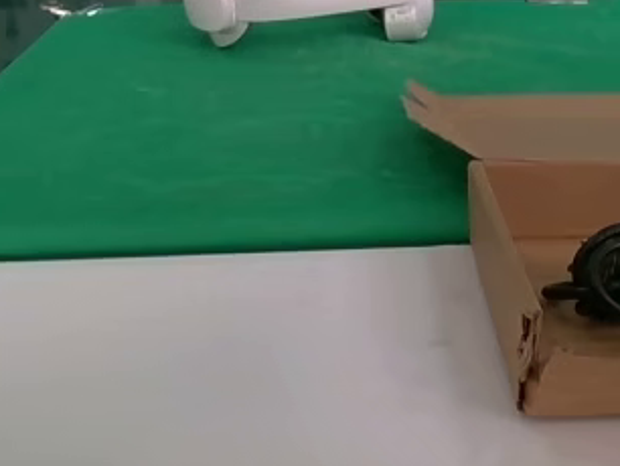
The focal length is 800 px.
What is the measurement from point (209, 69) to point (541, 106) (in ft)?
1.204

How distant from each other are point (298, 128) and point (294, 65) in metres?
0.167

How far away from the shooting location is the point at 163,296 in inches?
20.04

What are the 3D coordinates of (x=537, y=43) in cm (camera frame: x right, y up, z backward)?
(25.7, 21.2, -90.5)

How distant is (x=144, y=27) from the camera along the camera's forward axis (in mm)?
1040

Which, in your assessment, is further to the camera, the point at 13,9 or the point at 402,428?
the point at 13,9

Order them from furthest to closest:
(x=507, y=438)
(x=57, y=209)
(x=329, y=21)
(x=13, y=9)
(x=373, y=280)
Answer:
(x=13, y=9) > (x=329, y=21) > (x=57, y=209) > (x=373, y=280) > (x=507, y=438)

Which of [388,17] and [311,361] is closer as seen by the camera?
[311,361]

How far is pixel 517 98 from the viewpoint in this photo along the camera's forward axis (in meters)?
0.705

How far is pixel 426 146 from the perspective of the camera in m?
0.684

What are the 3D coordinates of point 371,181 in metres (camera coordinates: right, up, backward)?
(0.050, 0.040, -0.634)

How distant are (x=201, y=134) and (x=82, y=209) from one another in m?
0.154

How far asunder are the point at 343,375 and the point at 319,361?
0.019 meters

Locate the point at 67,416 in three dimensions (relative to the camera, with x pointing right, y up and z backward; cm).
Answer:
(-12.5, -9.6, -41.3)

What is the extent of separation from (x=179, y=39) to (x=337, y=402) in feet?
2.221

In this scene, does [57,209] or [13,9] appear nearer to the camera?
[57,209]

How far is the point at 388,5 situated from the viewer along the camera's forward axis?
0.908 m

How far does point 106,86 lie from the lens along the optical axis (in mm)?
847

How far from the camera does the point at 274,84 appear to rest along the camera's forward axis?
32.72 inches

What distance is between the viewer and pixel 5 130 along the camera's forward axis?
762 millimetres

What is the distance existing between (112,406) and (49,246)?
20.2 cm

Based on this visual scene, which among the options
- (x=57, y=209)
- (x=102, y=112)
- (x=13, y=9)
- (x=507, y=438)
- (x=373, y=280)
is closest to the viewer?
(x=507, y=438)

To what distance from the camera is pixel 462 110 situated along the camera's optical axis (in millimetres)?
673
